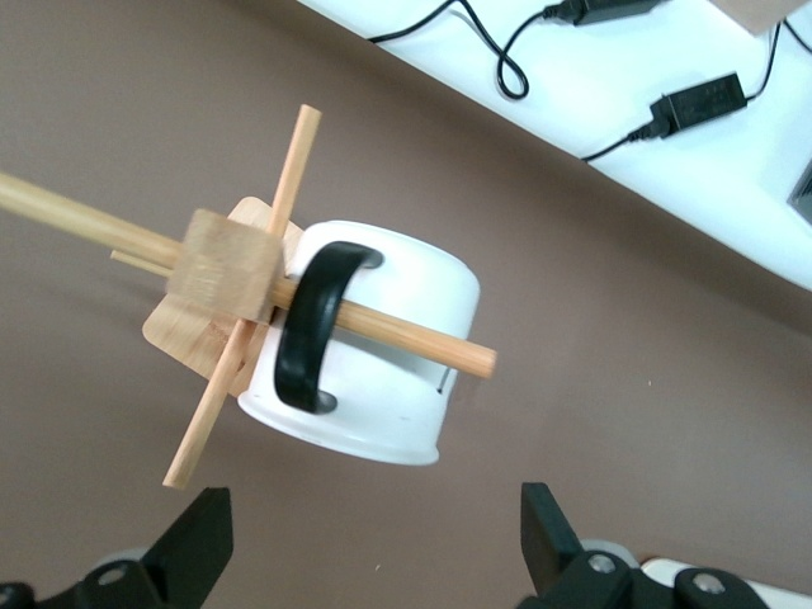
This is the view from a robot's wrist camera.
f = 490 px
> What left/right and up/down correction puts the white cup dead ahead of the jaws? Roughly is fine.
right 0 inches, then up 1 inch
